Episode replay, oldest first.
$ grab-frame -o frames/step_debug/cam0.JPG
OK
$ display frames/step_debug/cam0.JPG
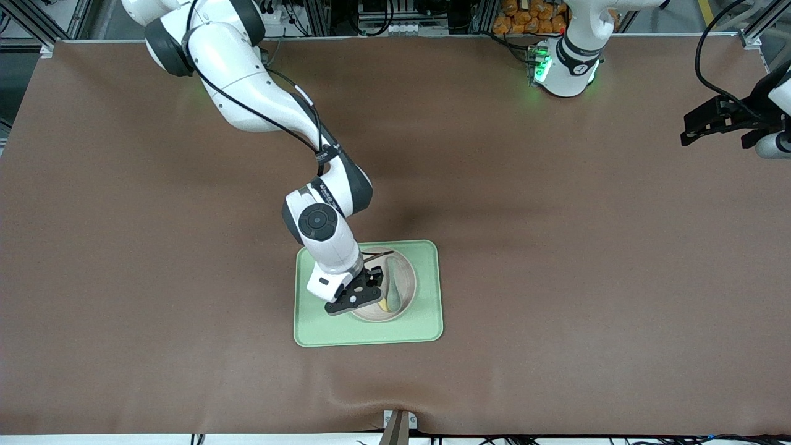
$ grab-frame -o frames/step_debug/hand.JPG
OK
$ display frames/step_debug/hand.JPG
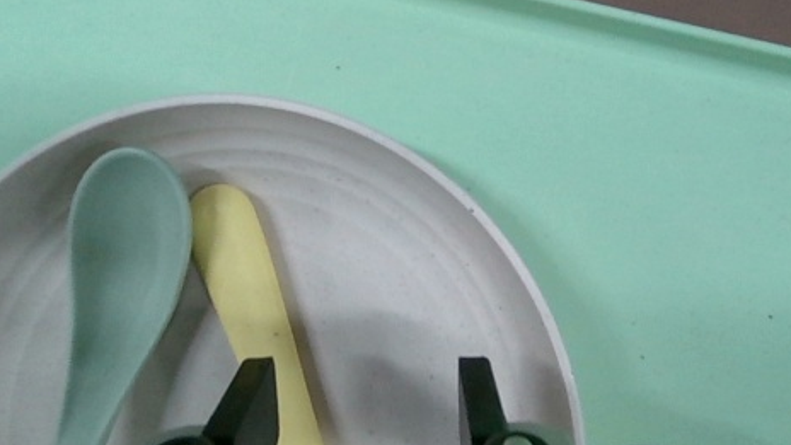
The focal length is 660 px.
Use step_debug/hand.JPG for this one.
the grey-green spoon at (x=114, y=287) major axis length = 2.9 inches
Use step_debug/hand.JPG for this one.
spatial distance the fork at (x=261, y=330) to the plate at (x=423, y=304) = 1.9 inches
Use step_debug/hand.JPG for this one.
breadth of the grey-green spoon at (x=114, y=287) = 1.2 inches
